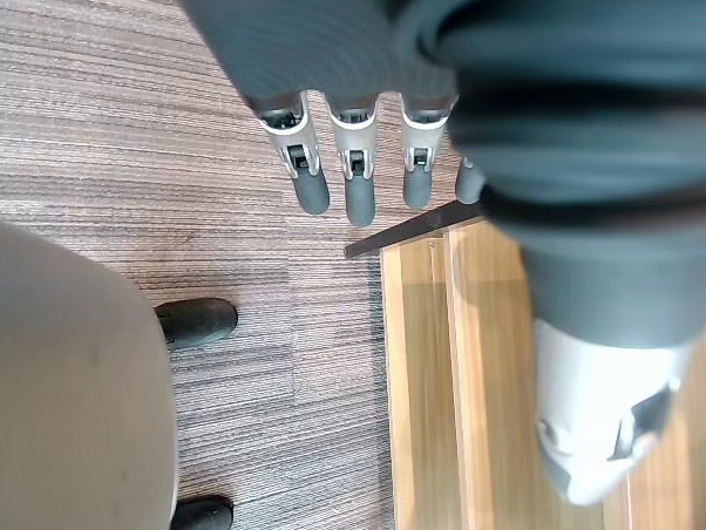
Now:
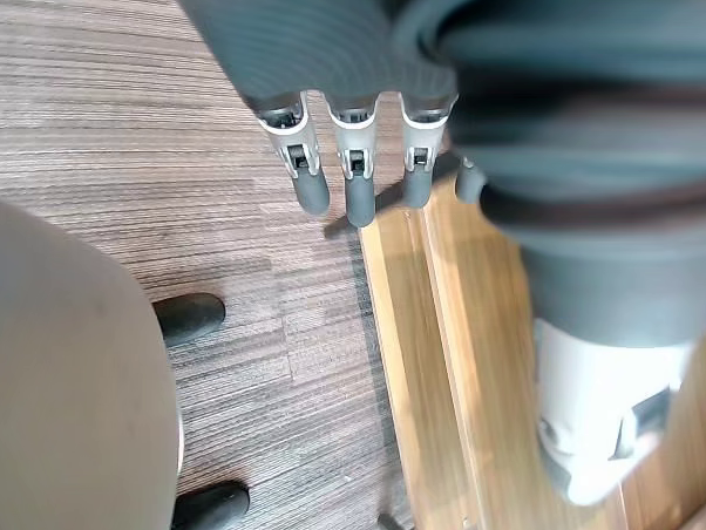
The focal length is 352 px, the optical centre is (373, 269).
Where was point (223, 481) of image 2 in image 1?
[209, 495]
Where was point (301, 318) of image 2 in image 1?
[311, 336]
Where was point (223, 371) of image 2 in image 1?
[226, 380]
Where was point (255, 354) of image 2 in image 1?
[260, 367]
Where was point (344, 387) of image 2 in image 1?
[345, 413]
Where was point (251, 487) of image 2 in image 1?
[236, 505]
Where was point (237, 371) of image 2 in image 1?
[240, 382]
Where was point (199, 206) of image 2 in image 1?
[227, 213]
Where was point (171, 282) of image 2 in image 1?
[189, 284]
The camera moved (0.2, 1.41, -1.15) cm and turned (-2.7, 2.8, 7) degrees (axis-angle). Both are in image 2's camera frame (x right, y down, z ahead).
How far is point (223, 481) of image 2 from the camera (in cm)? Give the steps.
Same point in image 1: (209, 495)
Lens distortion: small
Without the rotation = (209, 495) rotated by (2.7, -2.8, -7) degrees = (221, 496)
Parallax in y = 496 − 481 = 15 px
Pixels from centre = 496 − 269 = 227 px
Depth = (focal length × move down − pixels from centre × move ahead) ÷ parallax = (352 × 1.41 − 227 × (-1.15)) ÷ 15 = (496.32 − (-261.05)) ÷ 15 = 757.37 ÷ 15 = 50.5 cm
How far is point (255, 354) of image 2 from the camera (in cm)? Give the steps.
Same point in image 1: (260, 367)
Lens distortion: small
Without the rotation = (260, 367) rotated by (2.7, -2.8, -7) degrees = (254, 365)
Parallax in y = 365 − 354 = 11 px
Pixels from centre = 365 − 269 = 96 px
Depth = (focal length × move down − pixels from centre × move ahead) ÷ parallax = (352 × 1.41 − 96 × (-1.15)) ÷ 11 = (496.32 − (-110.4)) ÷ 11 = 606.72 ÷ 11 = 55.2 cm
